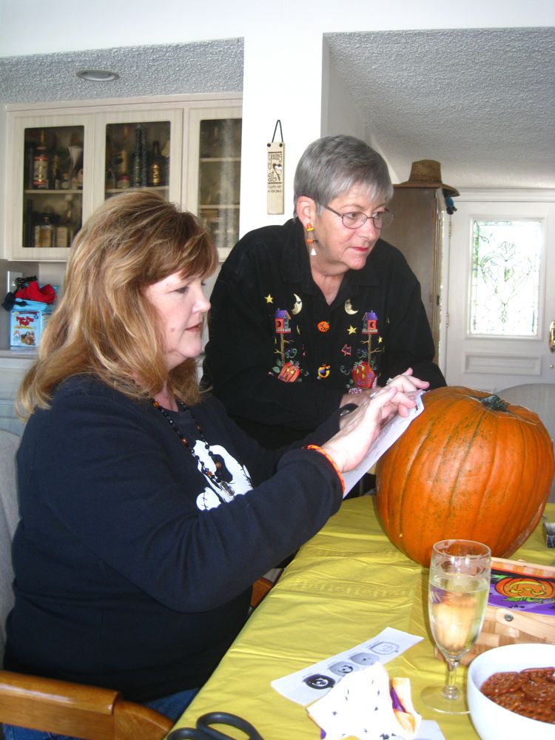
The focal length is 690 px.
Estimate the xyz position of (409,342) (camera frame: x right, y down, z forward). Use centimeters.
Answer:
(34, -7, 176)

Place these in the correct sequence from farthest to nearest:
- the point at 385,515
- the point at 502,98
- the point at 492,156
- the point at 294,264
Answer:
the point at 492,156
the point at 502,98
the point at 294,264
the point at 385,515

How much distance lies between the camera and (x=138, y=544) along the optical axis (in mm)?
823

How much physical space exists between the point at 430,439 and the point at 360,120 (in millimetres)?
2948

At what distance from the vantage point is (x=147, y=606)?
3.08 feet

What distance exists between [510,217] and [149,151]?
347cm

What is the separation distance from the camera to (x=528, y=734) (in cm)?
56

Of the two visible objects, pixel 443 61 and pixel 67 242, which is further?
pixel 67 242

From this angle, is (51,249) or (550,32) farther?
(51,249)

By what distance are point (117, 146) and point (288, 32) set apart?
1.29 metres

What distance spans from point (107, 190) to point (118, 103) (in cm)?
44

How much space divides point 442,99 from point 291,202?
1.23m

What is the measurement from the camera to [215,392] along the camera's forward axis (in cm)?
167

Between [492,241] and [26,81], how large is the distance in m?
3.98

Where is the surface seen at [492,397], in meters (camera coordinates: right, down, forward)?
(0.36, 0.05, 1.16)

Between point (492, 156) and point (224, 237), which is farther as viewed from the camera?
point (492, 156)

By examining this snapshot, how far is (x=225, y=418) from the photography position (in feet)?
4.61

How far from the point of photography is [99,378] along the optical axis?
96 centimetres

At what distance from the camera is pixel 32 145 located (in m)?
3.75

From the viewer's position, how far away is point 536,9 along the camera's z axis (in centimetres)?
250

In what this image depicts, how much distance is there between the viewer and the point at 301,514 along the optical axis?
0.87 m

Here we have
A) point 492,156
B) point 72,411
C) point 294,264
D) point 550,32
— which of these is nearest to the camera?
point 72,411

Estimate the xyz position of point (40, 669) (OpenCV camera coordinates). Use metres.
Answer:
(-0.32, 0.41, 0.95)
